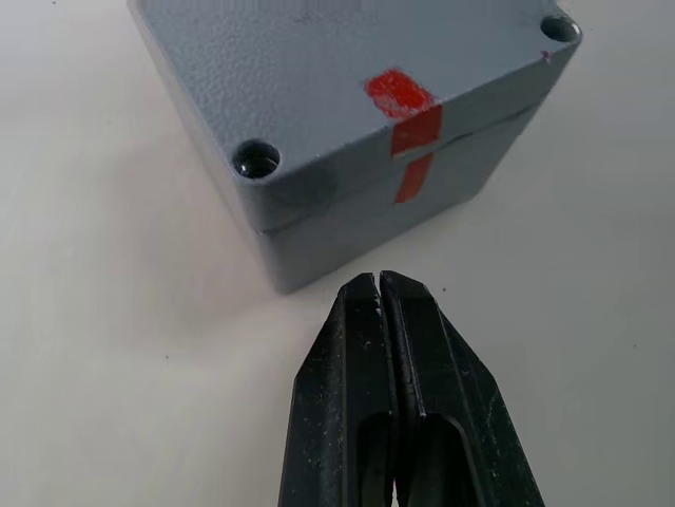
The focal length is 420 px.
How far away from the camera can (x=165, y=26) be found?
0.265ft

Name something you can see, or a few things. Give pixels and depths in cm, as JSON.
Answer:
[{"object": "lid", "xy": [347, 78], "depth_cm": 7.6}]

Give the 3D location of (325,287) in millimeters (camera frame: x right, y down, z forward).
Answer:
(-3, 10, 116)

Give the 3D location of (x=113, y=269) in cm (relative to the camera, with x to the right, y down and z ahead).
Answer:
(-6.3, 0.5, 11.5)

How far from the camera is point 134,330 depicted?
108 mm

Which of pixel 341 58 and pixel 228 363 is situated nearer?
pixel 341 58

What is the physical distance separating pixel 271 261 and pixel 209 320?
0.030m

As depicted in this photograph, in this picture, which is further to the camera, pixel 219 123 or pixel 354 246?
pixel 354 246

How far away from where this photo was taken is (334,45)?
80mm

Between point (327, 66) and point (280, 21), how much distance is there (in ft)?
0.052

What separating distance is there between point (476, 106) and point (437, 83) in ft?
0.034

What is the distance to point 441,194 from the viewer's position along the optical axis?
4.39 inches

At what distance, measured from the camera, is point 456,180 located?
108 mm

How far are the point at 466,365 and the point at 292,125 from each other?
0.049m

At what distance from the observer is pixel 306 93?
74mm

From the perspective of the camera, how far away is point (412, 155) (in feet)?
0.277

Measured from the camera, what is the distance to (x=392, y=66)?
7.7cm
